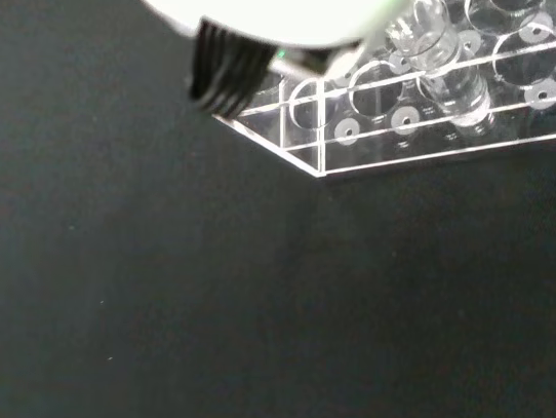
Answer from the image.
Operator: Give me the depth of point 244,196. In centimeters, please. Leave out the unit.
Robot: 27.5
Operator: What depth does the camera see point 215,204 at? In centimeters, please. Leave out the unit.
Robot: 28.1
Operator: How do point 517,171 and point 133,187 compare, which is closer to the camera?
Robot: point 517,171
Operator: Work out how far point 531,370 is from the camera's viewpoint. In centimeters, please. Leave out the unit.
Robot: 20.5
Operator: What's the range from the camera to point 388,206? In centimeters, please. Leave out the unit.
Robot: 24.0
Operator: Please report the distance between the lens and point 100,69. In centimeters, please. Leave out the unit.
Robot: 33.8
